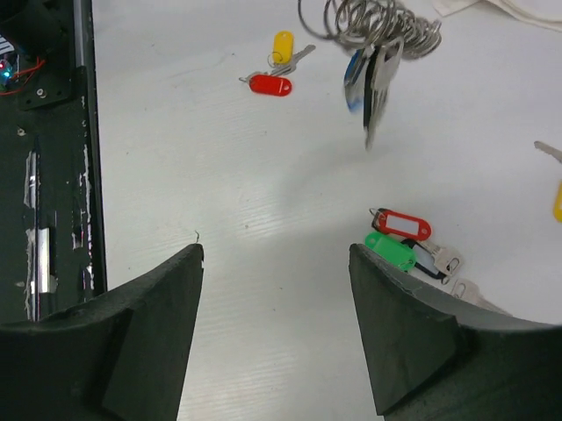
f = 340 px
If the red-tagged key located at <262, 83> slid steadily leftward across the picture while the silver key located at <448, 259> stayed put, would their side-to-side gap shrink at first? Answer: No.
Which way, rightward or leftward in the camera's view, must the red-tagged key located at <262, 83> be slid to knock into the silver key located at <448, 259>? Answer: Rightward.
